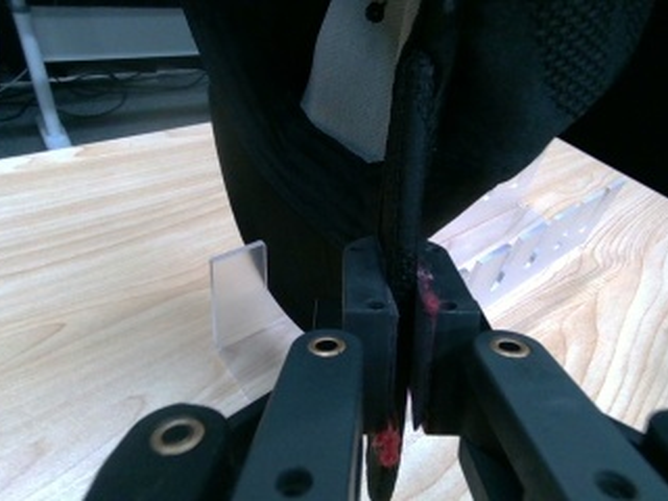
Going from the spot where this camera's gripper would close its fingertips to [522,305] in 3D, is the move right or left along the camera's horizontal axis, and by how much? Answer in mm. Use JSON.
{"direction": "right", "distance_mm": 117}

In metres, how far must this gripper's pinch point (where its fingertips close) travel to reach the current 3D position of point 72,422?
0.175

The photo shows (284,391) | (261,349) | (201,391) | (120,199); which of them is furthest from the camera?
(120,199)

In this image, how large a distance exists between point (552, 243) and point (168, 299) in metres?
0.250

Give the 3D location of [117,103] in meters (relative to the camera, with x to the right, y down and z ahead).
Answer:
(-0.826, -0.563, 1.751)

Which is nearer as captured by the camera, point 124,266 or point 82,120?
point 124,266

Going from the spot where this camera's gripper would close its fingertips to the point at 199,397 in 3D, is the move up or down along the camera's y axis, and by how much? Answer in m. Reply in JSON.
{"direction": "down", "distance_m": 0.065}

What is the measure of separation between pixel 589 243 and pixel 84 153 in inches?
16.43

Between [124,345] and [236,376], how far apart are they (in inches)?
2.45

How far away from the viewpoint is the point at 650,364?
0.933 ft

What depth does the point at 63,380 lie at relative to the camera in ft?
0.723

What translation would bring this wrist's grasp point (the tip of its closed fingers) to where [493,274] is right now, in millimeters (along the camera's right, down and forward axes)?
(79, 6, 145)

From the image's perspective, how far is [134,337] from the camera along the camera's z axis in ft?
0.801

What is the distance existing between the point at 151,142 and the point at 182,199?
8.5cm

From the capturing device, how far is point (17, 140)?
4.778 ft

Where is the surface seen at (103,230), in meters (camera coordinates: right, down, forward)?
(-0.151, -0.013, 0.301)

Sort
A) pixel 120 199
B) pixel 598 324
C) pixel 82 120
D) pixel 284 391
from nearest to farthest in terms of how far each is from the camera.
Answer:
pixel 284 391, pixel 598 324, pixel 120 199, pixel 82 120

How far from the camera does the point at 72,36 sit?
1.455m

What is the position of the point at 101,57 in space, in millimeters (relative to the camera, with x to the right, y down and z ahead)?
(-783, -650, 1539)

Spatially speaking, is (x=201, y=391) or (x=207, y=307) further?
(x=207, y=307)

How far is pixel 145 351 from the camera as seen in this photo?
23.9 centimetres

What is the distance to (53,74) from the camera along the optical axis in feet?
5.792

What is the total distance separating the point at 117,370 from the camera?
22.9 centimetres

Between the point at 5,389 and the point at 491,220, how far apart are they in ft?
1.103

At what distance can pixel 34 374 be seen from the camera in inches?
8.68

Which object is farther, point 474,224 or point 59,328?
point 474,224

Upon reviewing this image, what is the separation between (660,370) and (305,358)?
0.308 metres
